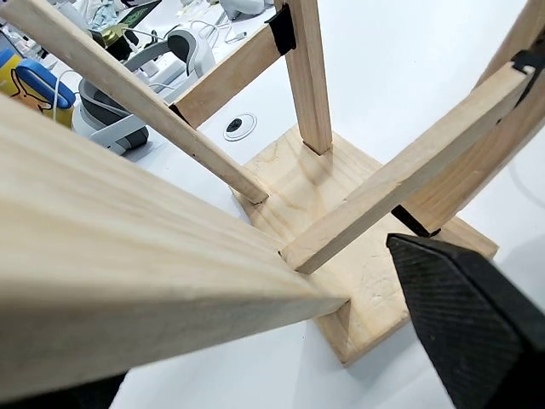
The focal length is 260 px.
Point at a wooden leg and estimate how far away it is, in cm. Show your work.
Position in the image: (305, 60)
Edges: (289, 79), (324, 72)
Apparent size = √((324 − 289)² + (79 − 72)²) = 36 px
Actual size ≈ 3.4 cm
Depth = focal length × actual size / apparent size = 260 × 3.4 / 36 = 24.6 cm
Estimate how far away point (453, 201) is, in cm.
16.7
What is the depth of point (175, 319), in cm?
6.0
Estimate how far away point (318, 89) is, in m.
0.243
